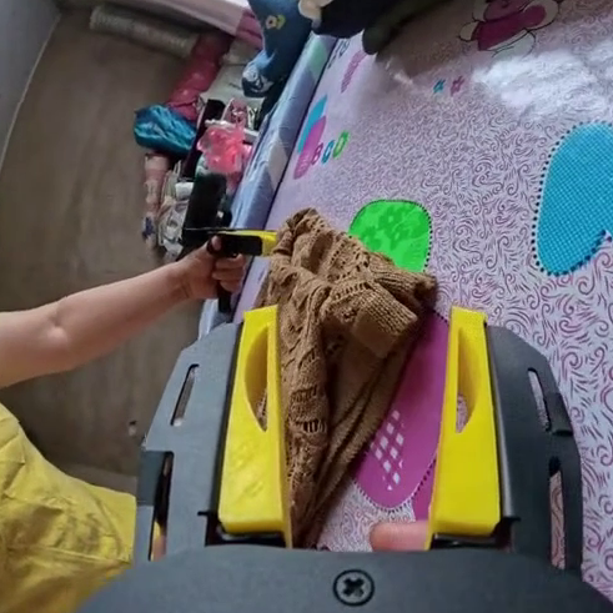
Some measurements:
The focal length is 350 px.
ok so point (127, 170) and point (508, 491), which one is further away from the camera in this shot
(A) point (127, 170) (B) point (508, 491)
A
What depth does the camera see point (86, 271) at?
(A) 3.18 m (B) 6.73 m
A
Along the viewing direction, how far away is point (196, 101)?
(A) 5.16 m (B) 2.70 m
B
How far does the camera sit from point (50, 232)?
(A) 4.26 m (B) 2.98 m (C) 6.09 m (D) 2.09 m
B
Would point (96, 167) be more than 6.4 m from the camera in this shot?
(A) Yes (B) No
B
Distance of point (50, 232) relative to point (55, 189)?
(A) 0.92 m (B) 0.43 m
B
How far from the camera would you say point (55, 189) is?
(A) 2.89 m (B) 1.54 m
A
